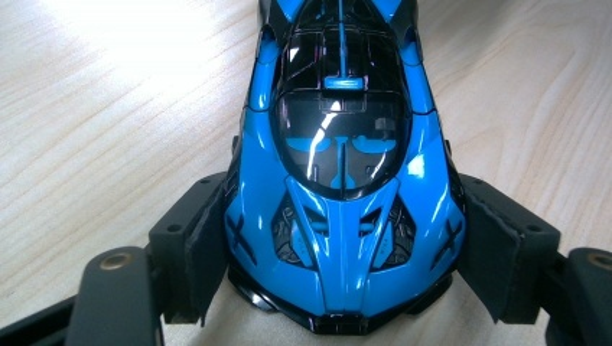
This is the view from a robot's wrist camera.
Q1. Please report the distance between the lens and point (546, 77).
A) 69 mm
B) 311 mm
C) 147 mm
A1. C

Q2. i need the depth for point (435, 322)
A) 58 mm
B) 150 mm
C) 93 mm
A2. C

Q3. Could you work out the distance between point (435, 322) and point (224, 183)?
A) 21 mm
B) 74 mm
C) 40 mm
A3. B

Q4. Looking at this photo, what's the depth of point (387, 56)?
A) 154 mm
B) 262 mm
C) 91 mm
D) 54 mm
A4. C

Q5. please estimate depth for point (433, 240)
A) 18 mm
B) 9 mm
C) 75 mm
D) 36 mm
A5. C

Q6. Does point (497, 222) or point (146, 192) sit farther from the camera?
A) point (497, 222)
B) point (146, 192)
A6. B

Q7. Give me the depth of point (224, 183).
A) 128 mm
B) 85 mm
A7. B

